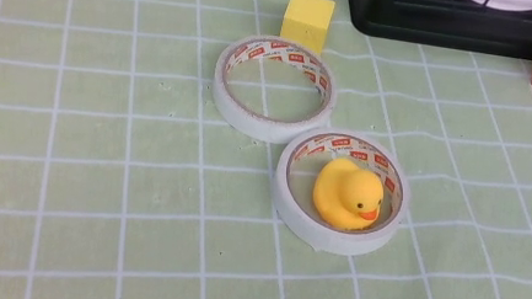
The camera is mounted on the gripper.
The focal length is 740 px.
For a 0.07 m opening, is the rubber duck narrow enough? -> Yep.
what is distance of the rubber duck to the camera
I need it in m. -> Roughly 0.483 m.
